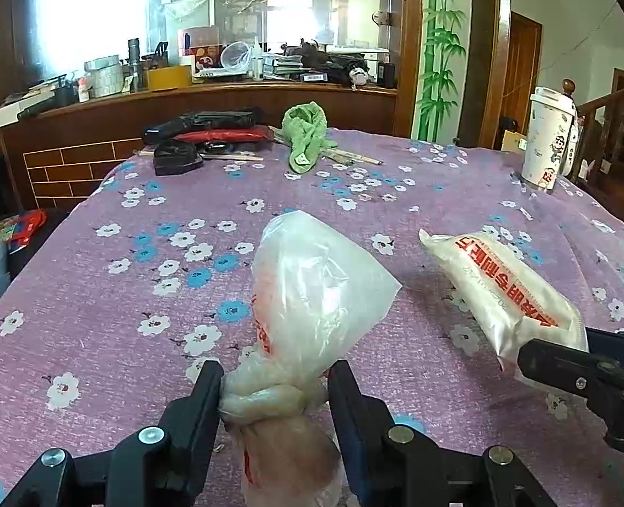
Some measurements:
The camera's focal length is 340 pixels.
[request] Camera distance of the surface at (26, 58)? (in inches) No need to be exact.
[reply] 28 in
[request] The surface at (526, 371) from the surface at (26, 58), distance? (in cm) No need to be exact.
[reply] 142 cm
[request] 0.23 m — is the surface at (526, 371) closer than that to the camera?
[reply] Yes
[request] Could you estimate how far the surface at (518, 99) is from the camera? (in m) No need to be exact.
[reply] 3.81 m
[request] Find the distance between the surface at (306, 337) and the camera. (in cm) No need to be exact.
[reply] 10 cm
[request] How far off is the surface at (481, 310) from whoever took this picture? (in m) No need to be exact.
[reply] 0.16 m
